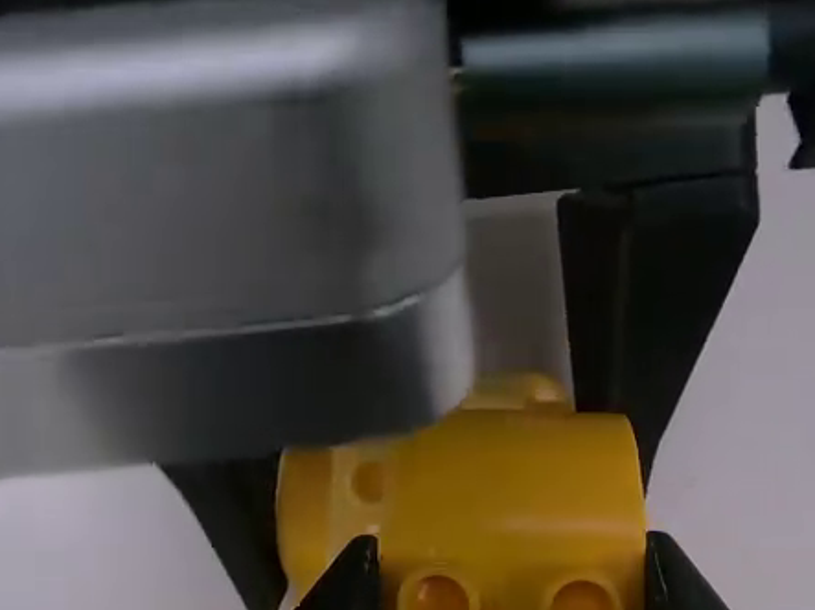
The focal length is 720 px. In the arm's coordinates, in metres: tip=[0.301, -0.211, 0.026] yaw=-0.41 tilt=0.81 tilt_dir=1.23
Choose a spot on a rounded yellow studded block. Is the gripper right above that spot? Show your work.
Rounded yellow studded block: at (514, 478)
Where the gripper would land: (496, 579)
Error right in the image ≈ 0.002 m
Error up in the image ≈ 0.012 m
Image right, in the arm's axes = (cos(yaw), sin(yaw)) = (cos(-0.41), sin(-0.41)) = (0.917, -0.399)
Image up, in the arm's axes = (-sin(yaw), cos(yaw)) = (0.399, 0.917)
Move = error right · image right + error up · image up = 0.002 · (0.917, -0.399) + 0.012 · (0.399, 0.917) = (0.007, 0.010) m
Goal = tip + move = (0.301, -0.211) + (0.007, 0.010) = (0.308, -0.201) m
Length of the move = √(0.007² + 0.010²) = 0.012 m
Lined up (within 0.02 m)? 0.012 < 0.02, so yes
